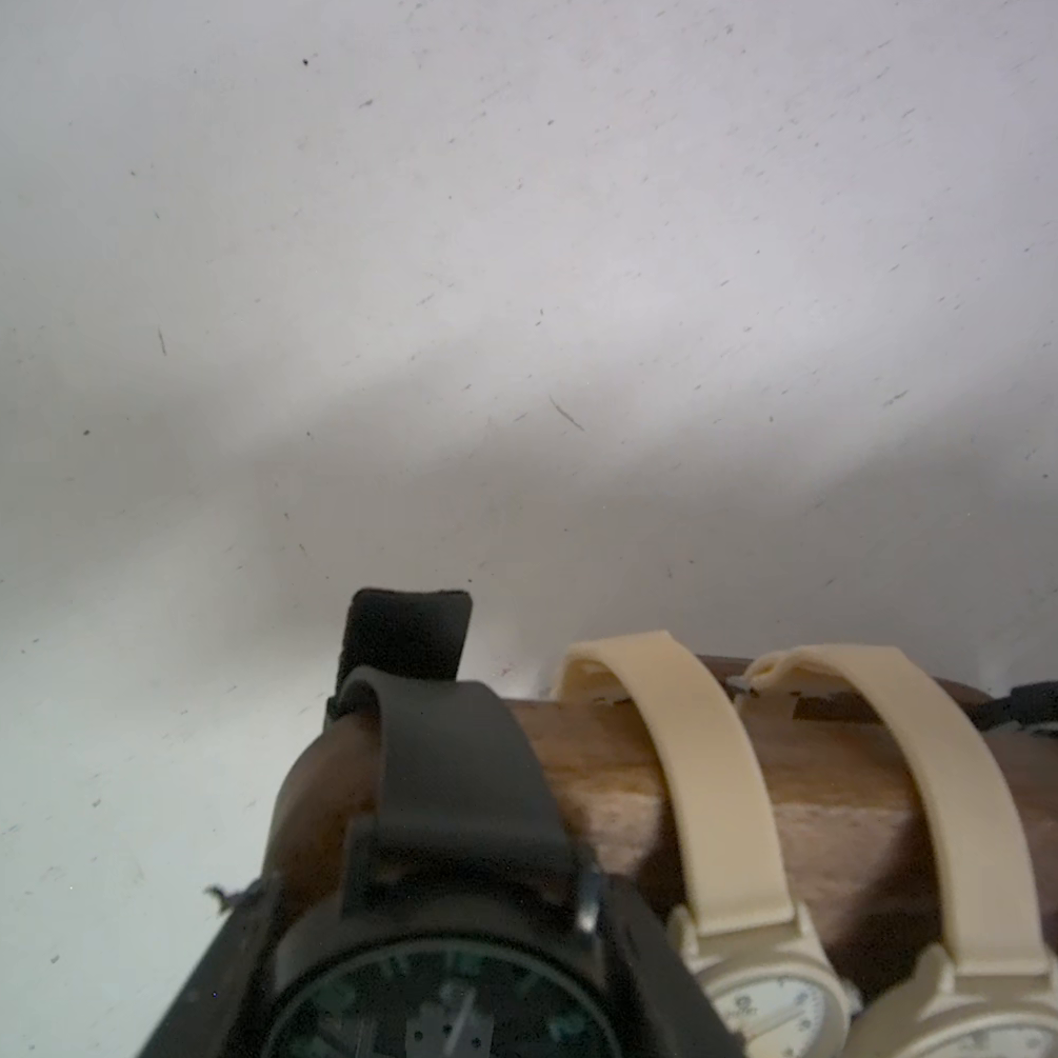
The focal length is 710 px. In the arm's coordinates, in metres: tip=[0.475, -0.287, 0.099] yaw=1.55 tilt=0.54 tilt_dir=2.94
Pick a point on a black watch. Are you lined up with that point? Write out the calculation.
Black watch: at (442, 1049)
Spot straight below the gripper: (444, 912)
Offset right in the image: about -0.003 m
Offset up in the image: about -0.004 m
Image right, in the arm's axes = (cos(yaw), sin(yaw)) = (cos(1.55), sin(1.55)) = (0.021, 1.000)
Image up, in the arm's axes = (-sin(yaw), cos(yaw)) = (-1.000, 0.021)
Move = offset right * image right + offset up * image up = -0.003 * (0.021, 1.000) + (-0.004) * (-1.000, 0.021) = (0.004, -0.003) m
Goal = tip + move = (0.475, -0.287) + (0.004, -0.003) = (0.479, -0.290) m
Distance to move = sqrt(0.004^2 + (-0.003)^2) = 0.005 m
Lined up (within 0.02 m)? 0.005 < 0.02, so yes
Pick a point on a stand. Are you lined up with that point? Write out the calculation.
Stand: at (626, 796)
Spot straight below the gripper: (444, 912)
Offset right in the image: about 0.026 m
Offset up in the image: about 0.013 m
Image right, in the arm's axes = (cos(yaw), sin(yaw)) = (cos(1.55), sin(1.55)) = (0.021, 1.000)
Image up, in the arm's axes = (-sin(yaw), cos(yaw)) = (-1.000, 0.021)
Move = offset right * image right + offset up * image up = 0.026 * (0.021, 1.000) + 0.013 * (-1.000, 0.021) = (-0.012, 0.026) m
Goal = tip + move = (0.475, -0.287) + (-0.012, 0.026) = (0.463, -0.261) m
Distance to move = sqrt((-0.012)^2 + 0.026^2) = 0.029 m
Lined up (within 0.02 m)? 0.029 >= 0.02, so no
